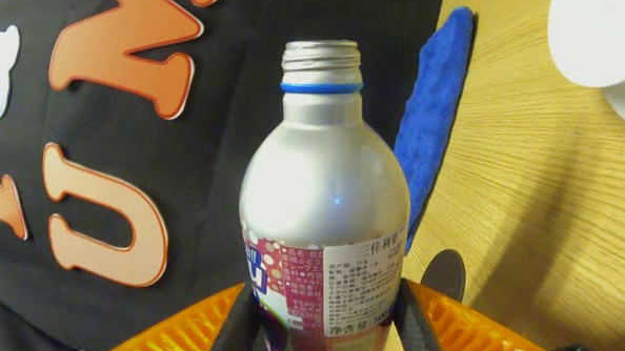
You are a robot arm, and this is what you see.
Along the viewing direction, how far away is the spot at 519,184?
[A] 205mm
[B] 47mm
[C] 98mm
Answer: [A] 205mm
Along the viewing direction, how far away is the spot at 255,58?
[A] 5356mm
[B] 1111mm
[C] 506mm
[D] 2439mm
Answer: [C] 506mm
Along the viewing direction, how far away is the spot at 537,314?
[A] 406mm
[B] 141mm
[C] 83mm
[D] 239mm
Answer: [B] 141mm
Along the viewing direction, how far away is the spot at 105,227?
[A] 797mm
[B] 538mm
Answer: [B] 538mm
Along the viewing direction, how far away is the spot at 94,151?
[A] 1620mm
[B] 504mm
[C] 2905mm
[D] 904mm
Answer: [B] 504mm
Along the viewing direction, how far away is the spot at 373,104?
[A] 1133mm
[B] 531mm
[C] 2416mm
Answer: [B] 531mm
